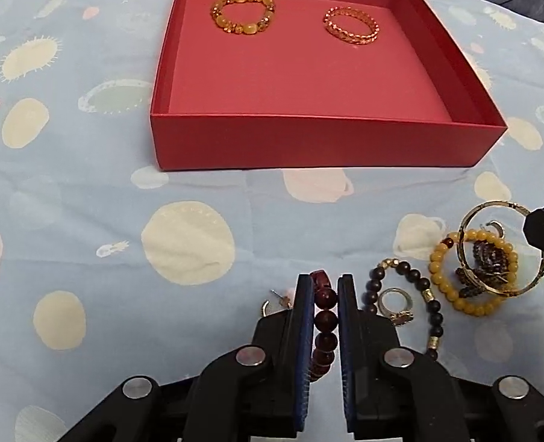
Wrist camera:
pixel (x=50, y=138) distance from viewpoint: 22.8cm
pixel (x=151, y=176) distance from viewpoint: 22.5cm
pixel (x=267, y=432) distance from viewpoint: 7.0cm
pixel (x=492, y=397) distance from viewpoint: 6.1cm
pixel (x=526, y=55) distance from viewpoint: 38.6cm
